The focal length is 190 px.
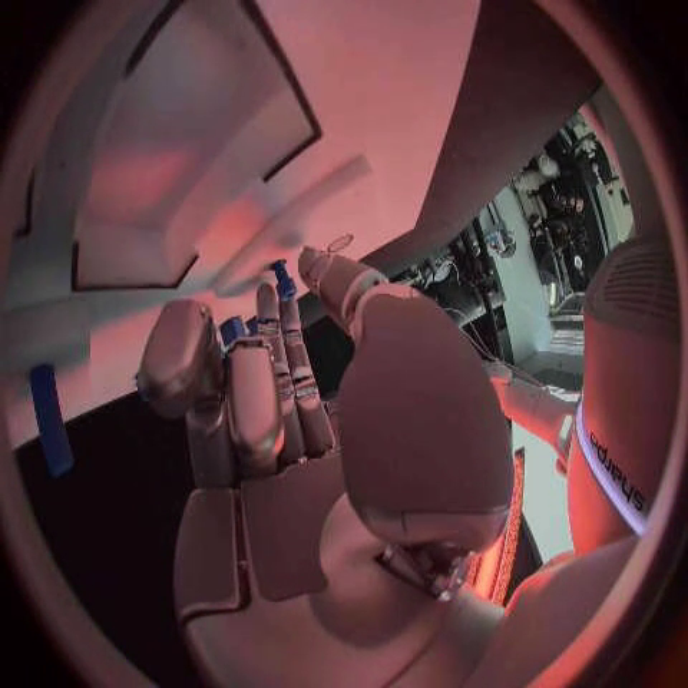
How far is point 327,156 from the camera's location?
0.066m

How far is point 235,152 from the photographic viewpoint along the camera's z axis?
32mm

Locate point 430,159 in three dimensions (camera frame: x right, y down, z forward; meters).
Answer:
(0.058, -0.094, 0.094)

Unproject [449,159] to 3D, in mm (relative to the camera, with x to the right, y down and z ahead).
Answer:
(79, -106, 102)

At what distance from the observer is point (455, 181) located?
137 millimetres

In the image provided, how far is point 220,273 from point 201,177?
7.4 centimetres

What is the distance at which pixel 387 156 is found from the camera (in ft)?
0.265

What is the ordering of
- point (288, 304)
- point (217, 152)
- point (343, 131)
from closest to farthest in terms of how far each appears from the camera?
point (217, 152)
point (343, 131)
point (288, 304)

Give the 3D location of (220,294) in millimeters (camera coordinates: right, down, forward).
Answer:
(-83, -27, 117)

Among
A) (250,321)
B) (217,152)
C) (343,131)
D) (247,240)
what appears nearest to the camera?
(217,152)

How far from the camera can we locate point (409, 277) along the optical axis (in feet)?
4.751

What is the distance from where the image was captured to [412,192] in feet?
0.420

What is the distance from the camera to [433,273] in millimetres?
1188

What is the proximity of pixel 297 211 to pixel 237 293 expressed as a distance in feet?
0.239

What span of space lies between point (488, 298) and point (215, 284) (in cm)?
69.7

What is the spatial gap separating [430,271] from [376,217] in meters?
1.268

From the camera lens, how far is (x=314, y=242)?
0.123 m

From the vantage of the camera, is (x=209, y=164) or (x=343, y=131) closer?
(x=209, y=164)

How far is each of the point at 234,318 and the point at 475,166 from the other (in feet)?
0.817

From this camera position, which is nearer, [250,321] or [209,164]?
[209,164]

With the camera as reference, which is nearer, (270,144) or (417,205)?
(270,144)

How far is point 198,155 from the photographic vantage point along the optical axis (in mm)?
27

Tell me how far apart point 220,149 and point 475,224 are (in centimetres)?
69.2
